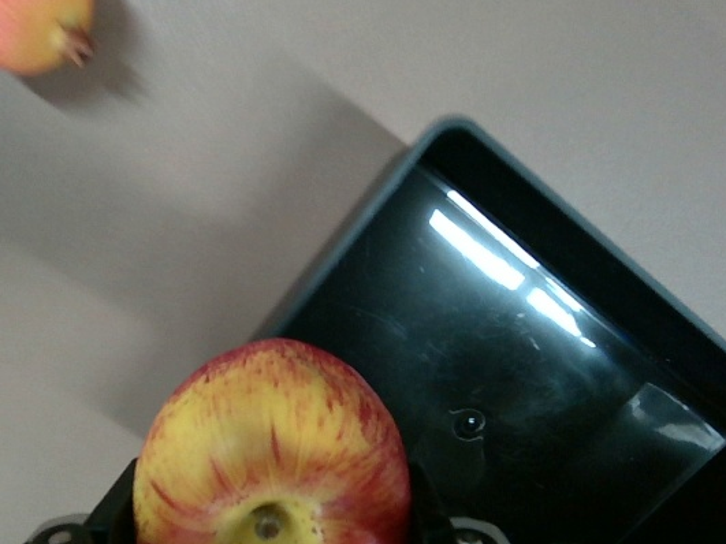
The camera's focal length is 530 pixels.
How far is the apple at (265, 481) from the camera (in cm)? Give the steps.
Actual size ~ 6.8 cm
Endpoints: (134, 481), (409, 481)
Size in pixels = 409 - 134 = 275 px
Depth = focal length * actual size / size in pixels = 530 * 6.8 / 275 = 13.1 cm
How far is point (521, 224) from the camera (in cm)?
29.1
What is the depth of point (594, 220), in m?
0.32
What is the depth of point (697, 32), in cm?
29.3
